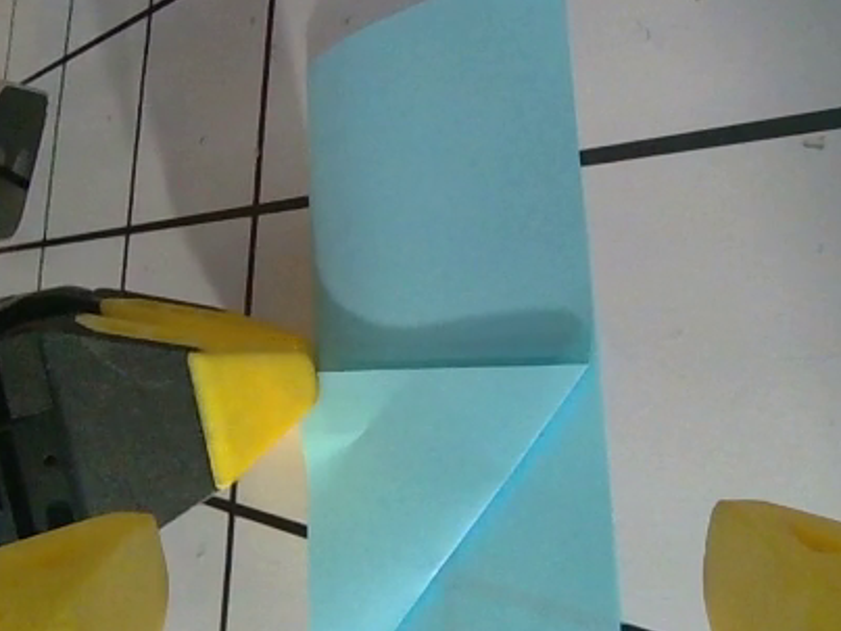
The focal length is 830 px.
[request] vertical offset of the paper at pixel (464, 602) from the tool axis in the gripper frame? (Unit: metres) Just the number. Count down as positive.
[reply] 0.092
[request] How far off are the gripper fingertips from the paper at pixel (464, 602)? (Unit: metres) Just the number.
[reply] 0.116
